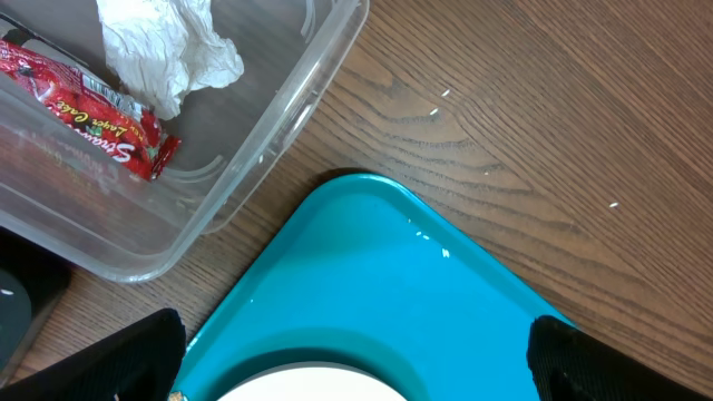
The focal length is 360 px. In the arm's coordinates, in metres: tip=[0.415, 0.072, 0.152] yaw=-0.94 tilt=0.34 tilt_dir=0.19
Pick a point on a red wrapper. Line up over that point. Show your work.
Red wrapper: at (103, 113)
Spot straight below the gripper: (321, 218)
Gap right in the image ≈ -0.117 m
Gap up in the image ≈ 0.065 m
Image right, in the arm's axes = (cos(yaw), sin(yaw)) = (cos(-0.94), sin(-0.94)) = (0.590, -0.808)
Image up, in the arm's axes = (-sin(yaw), cos(yaw)) = (0.808, 0.590)
Move = gap right * image right + gap up * image up = -0.117 * (0.590, -0.808) + 0.065 * (0.808, 0.590) = (-0.017, 0.133) m
Target = tip + move = (0.415, 0.072) + (-0.017, 0.133) = (0.398, 0.205) m
Distance to move = sqrt((-0.017)^2 + 0.133^2) = 0.134 m
Already lined up (within 0.02 m)? 0.134 >= 0.02, so no
